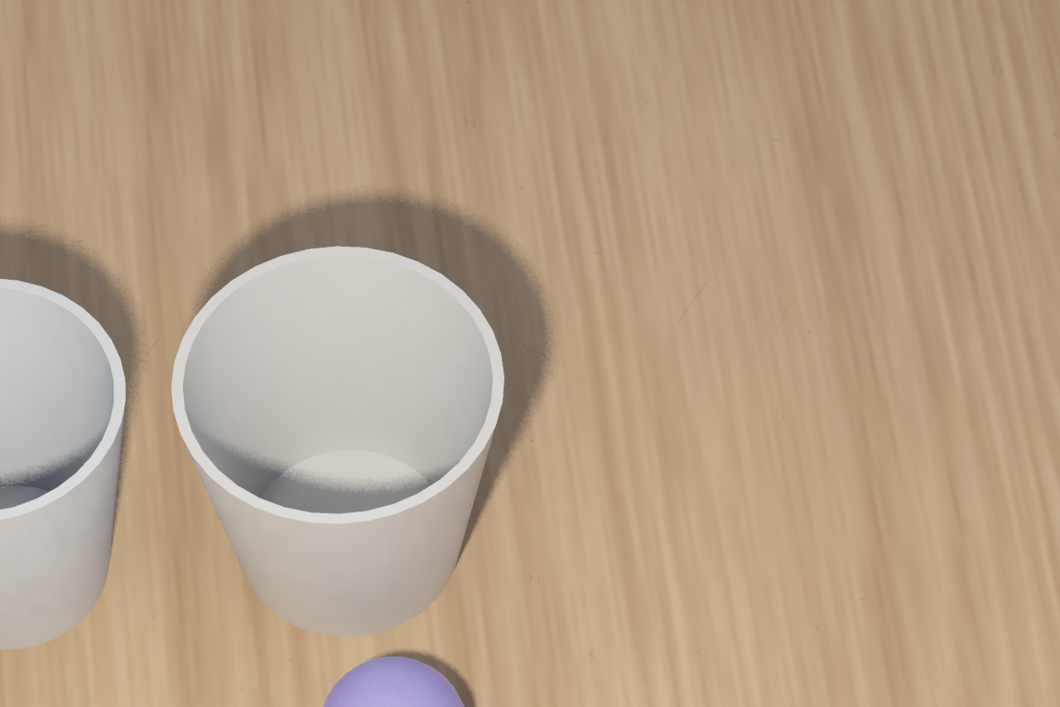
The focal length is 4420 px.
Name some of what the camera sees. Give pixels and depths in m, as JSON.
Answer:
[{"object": "cup", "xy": [340, 430], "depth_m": 1.237}]

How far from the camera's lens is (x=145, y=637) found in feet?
3.983

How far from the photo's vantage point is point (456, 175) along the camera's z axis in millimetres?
1301

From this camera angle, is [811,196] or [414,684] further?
[811,196]

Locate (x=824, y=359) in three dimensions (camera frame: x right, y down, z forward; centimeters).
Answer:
(8.4, 0.2, 126.4)

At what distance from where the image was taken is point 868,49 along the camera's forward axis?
1327 millimetres

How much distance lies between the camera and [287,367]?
121.3 centimetres

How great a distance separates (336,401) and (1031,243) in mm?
213

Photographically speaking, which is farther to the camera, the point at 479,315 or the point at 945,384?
the point at 945,384

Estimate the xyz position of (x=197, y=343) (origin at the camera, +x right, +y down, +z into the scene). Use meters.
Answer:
(-0.088, -0.003, 1.174)

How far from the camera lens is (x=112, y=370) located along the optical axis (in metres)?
1.161

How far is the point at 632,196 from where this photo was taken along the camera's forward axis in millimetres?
1297

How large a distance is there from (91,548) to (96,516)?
0.017 metres

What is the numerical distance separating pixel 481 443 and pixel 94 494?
0.336 feet

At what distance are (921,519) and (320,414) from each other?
17.0 cm

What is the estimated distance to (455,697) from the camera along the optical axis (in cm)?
117.0

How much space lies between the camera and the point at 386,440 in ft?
4.060
